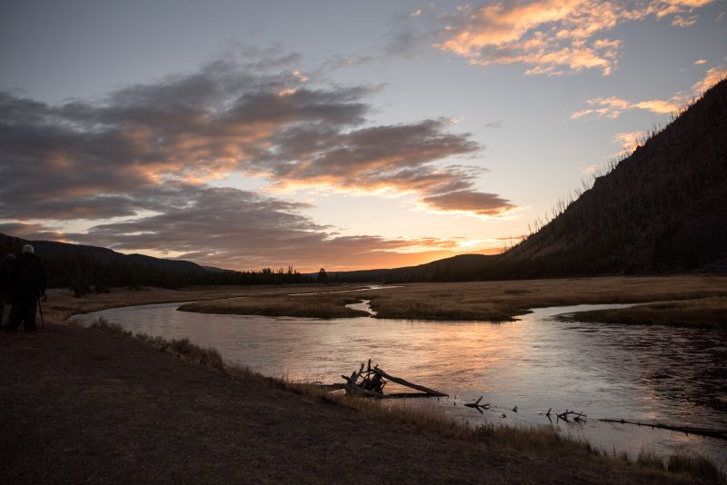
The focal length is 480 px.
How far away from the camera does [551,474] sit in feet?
32.6

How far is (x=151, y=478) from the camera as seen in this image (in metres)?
7.69

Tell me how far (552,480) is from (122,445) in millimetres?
8334

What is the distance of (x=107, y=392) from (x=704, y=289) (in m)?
82.3

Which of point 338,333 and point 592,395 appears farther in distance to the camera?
point 338,333

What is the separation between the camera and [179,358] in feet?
72.2

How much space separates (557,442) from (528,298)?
70.3 m

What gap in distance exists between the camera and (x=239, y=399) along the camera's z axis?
47.6 feet

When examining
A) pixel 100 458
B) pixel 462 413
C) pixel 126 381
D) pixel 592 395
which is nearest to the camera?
pixel 100 458

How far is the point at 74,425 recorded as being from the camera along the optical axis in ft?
33.0

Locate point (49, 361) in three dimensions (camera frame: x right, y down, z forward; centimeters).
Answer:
(-1113, 424, 1708)

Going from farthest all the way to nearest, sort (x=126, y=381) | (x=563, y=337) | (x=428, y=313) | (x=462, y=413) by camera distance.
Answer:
(x=428, y=313) > (x=563, y=337) > (x=462, y=413) > (x=126, y=381)

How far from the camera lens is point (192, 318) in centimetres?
6506

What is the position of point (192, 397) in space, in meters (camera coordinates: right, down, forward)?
(-4.95, 4.47, 13.91)

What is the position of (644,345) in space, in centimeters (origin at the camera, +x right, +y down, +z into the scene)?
(1992, 730, 3412)

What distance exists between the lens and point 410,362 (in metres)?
29.9

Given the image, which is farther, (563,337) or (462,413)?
(563,337)

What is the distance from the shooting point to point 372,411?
1462 cm

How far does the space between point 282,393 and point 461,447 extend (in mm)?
6993

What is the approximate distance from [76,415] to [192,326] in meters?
44.4

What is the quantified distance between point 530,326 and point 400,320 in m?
16.4

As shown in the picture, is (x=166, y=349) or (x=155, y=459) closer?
(x=155, y=459)

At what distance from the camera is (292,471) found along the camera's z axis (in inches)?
337
